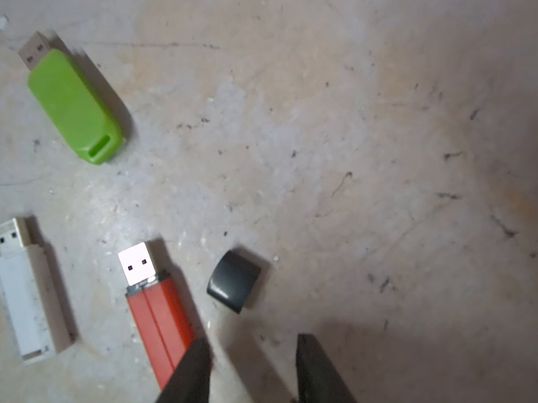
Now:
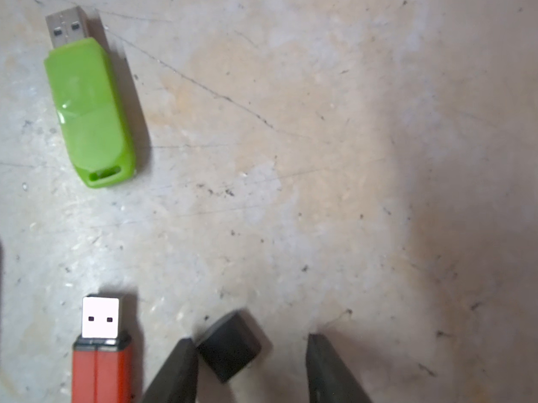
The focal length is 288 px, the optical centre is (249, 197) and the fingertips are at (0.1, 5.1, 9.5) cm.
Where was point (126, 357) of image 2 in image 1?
[170, 287]
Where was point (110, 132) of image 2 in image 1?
[91, 112]
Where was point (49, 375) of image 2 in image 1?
[120, 331]
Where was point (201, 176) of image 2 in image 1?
[177, 117]
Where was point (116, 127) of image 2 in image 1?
[94, 106]
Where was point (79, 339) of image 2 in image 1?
[128, 288]
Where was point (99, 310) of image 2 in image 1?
[133, 258]
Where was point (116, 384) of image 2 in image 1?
[169, 308]
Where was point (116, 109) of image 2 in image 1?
[90, 94]
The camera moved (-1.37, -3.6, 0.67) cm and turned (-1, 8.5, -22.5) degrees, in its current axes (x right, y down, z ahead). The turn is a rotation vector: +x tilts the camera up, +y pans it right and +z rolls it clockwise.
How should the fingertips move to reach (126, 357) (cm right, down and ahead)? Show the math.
Match in image 1: (170, 287)
Lens distortion: small
Corrected for the turn = (170, 287) rotated by (1, -8.5, 22.5) degrees = (93, 239)
Disparity in y = 239 - 357 = -118 px
Pixels from centre = 239 - 197 = 42 px
Depth = (focal length * move down - pixels from centre * move ahead) / disparity = (288 * (-3.6) - 42 * 0.67) / (-118) = (-1036.8 - 28.14) / (-118) = -1064.94 / (-118) = 9.0 cm
Right of the camera ≈ -3.9 cm
Down from the camera ≈ 4.7 cm
From the fingertips = (right, down, depth) - fingertips = (-3.9, 4.7, 9.0) - (0.1, 5.1, 9.5) = (-4.0, -0.4, -0.5) cm
Is that point where the fingertips would close? maybe
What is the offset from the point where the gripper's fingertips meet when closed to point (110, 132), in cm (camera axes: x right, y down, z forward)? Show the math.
Match in image 1: (91, 112)
Lens distortion: small
Corrected for the turn = (91, 112) rotated by (1, -8.5, 22.5) degrees = (82, 31)
Disparity in y = 31 - 132 = -101 px
Pixels from centre = 31 - 197 = -166 px
Depth = (focal length * move down - pixels from centre * move ahead) / disparity = (288 * (-3.6) - (-166) * 0.67) / (-101) = (-1036.8 - (-111.22)) / (-101) = -925.58 / (-101) = 9.2 cm
Right of the camera = (x - centre x) * depth / focal length = (110 - 249) * 9.2 / 288 = -4.4 cm
Down from the camera = (y - centre y) * depth / focal length = (132 - 197) * 9.2 / 288 = -2.1 cm
From the fingertips = (right, down, depth) - fingertips = (-4.4, -2.1, 9.2) - (0.1, 5.1, 9.5) = (-4.5, -7.2, -0.3) cm
Is that point where the fingertips would close? no
